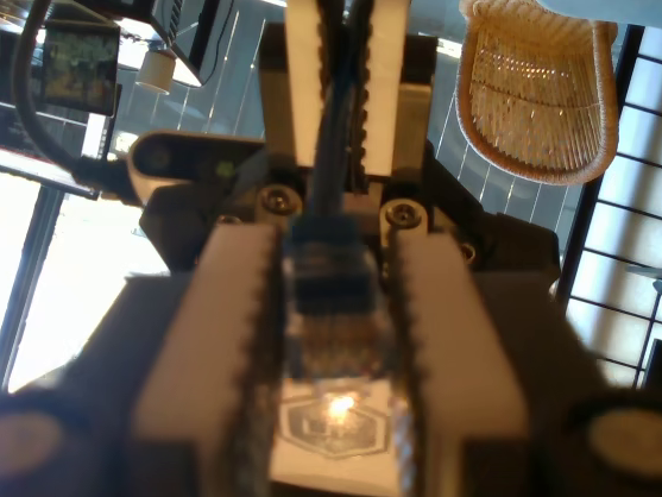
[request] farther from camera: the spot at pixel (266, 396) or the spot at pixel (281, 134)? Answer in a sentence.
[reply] Of the two, the spot at pixel (266, 396) and the spot at pixel (281, 134), the farther is the spot at pixel (281, 134).
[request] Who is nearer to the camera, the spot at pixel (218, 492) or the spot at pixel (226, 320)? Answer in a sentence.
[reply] Of the spot at pixel (218, 492) and the spot at pixel (226, 320), the shallower in depth is the spot at pixel (218, 492).
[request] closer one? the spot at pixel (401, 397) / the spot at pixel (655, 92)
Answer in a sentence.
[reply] Of the spot at pixel (401, 397) and the spot at pixel (655, 92), nearest the camera position is the spot at pixel (401, 397).
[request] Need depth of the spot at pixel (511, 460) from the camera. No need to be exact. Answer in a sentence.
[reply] The range from the camera to the spot at pixel (511, 460) is 0.07 meters.
